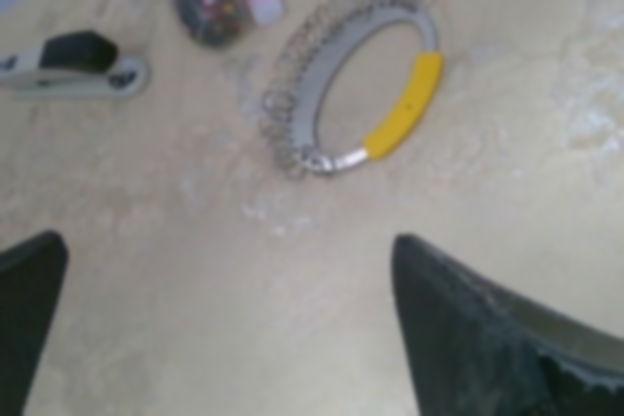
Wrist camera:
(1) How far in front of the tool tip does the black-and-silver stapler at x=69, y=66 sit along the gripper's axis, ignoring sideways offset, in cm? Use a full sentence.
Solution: The approach-axis offset between the TCP and the black-and-silver stapler at x=69, y=66 is 26.1 centimeters.
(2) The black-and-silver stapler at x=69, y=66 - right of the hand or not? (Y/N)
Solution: N
